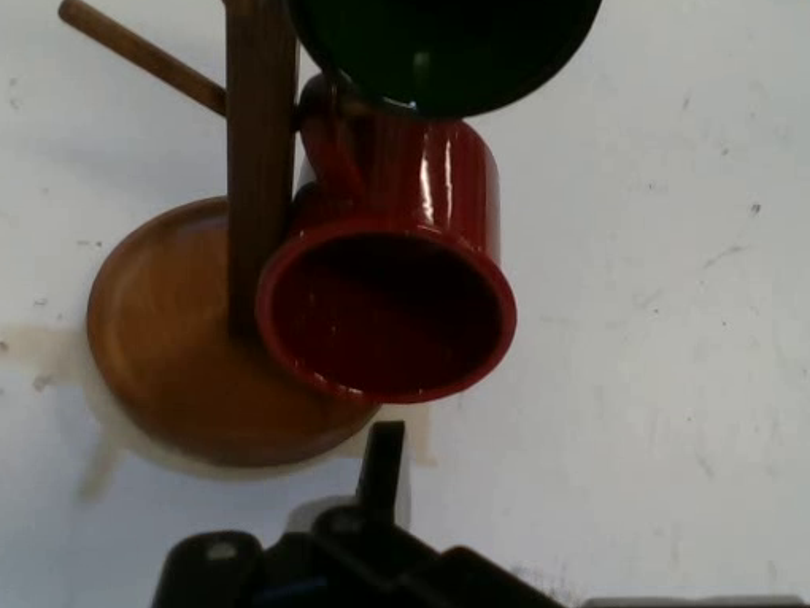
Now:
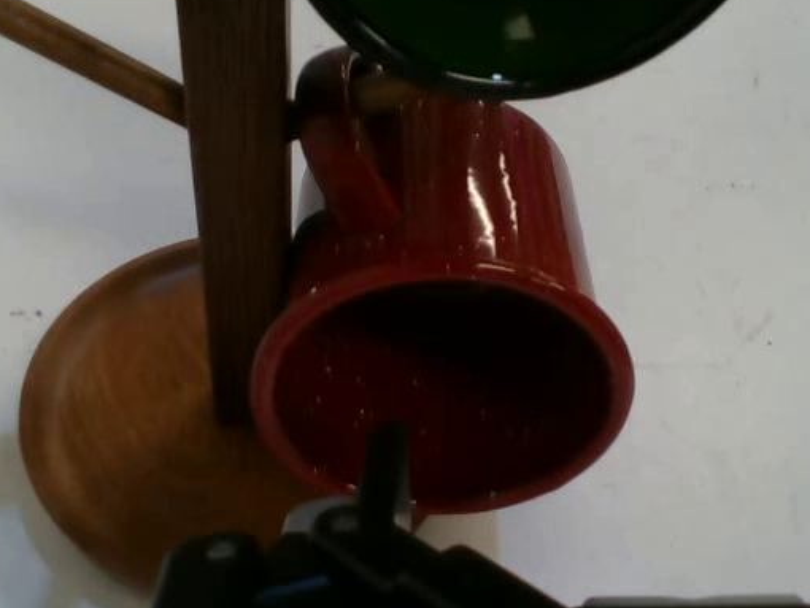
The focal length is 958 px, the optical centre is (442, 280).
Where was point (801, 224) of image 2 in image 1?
[700, 222]
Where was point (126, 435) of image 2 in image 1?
[162, 335]
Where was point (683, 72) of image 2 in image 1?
[627, 91]
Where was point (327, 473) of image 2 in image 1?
[306, 367]
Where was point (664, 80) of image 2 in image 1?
[610, 96]
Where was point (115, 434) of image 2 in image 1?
[154, 334]
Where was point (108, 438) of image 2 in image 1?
[150, 337]
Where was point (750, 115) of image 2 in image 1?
[676, 130]
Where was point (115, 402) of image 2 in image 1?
[155, 311]
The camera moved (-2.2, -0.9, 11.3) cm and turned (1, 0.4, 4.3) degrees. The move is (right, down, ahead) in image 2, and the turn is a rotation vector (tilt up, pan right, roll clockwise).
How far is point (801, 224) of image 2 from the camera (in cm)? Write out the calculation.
Match in image 1: (700, 222)
Lens distortion: small
Without the rotation = (700, 222) rotated by (-1, -0.4, -4.3) degrees = (688, 220)
Parallax in x = 688 − 801 = -113 px
Pixels from centre = 688 − 442 = 246 px
Depth = (focal length × move right − pixels from centre × move ahead) ÷ parallax = (958 × (-2.2) − 246 × 11.3) ÷ (-113) = (-2107.6 − 2779.8) ÷ (-113) = -4887.4 ÷ (-113) = 43.3 cm
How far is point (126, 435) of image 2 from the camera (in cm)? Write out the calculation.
Match in image 1: (162, 335)
Lens distortion: small
Without the rotation = (162, 335) rotated by (-1, -0.4, -4.3) degrees = (160, 373)
Parallax in y = 373 − 435 = -62 px
Pixels from centre = 373 − 280 = 93 px
Depth = (focal length × move down − pixels from centre × move ahead) ÷ parallax = (958 × (-0.9) − 93 × 11.3) ÷ (-62) = (-862.2 − 1050.9) ÷ (-62) = -1913.1 ÷ (-62) = 30.9 cm
